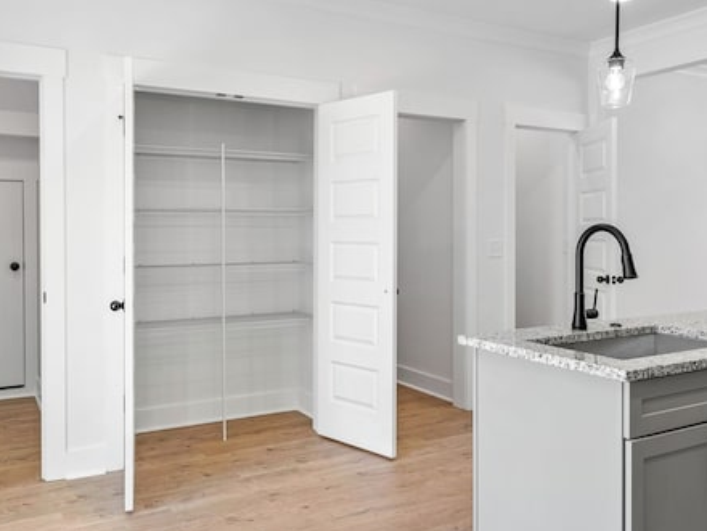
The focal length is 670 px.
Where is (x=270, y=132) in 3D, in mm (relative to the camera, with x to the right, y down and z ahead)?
(-575, -918, 4580)

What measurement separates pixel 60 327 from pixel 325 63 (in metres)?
2.23

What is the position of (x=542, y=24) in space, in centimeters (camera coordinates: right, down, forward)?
(135, -173, 485)

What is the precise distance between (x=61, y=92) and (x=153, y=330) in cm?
156

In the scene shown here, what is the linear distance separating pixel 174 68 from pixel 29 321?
2.59 meters

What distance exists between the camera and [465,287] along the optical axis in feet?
15.8

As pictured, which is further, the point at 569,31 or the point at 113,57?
the point at 569,31

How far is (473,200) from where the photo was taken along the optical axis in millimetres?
4770

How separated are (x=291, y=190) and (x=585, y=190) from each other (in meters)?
2.20

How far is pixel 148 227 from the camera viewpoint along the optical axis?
4.20m

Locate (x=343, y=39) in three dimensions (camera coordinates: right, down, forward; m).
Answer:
(-0.07, -1.45, 4.26)

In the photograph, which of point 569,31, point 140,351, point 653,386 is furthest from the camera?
point 569,31

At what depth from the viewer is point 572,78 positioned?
5310 mm

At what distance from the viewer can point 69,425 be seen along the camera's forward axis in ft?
11.4

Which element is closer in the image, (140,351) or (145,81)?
(145,81)

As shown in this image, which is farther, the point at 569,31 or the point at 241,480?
the point at 569,31

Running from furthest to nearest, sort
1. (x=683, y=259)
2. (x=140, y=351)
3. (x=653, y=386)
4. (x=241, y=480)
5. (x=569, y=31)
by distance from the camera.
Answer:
1. (x=683, y=259)
2. (x=569, y=31)
3. (x=140, y=351)
4. (x=241, y=480)
5. (x=653, y=386)

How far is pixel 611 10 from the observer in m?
4.58

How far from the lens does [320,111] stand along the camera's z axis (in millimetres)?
4114

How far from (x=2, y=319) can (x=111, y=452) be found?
81.8 inches

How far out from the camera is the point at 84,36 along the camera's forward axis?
343 centimetres

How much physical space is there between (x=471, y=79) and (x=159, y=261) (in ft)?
8.28

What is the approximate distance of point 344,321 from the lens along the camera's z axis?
403 centimetres
